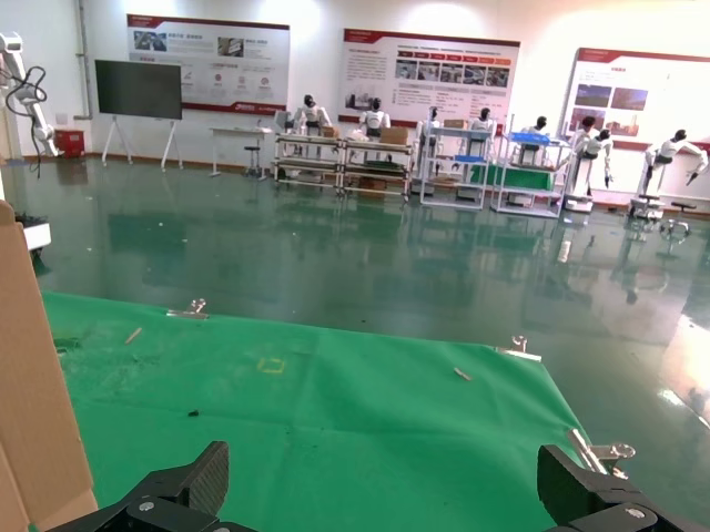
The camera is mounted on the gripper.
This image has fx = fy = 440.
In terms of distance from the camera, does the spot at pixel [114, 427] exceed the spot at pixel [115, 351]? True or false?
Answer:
false
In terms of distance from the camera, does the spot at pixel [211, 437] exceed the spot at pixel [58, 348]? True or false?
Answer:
false
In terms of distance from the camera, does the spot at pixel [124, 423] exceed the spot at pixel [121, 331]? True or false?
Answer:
false
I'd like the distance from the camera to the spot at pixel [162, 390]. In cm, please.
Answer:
51.3cm
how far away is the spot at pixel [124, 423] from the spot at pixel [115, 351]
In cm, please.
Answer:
16.2cm
